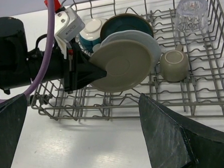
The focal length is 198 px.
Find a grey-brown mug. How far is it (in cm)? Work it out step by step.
Location: (173, 65)
Edges: (167, 51), (181, 79)
Size in pixels = sqrt((181 - 167)**2 + (79 - 51)**2) = 31 px
Physical size ~ 7.3 cm
Depth = focal length * physical size / size in pixels = 198 * 7.3 / 31 = 46.6 cm
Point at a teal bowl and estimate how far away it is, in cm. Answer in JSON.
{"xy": [93, 31], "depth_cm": 58.0}
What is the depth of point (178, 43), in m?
0.533
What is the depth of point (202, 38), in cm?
51.2
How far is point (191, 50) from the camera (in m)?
0.509
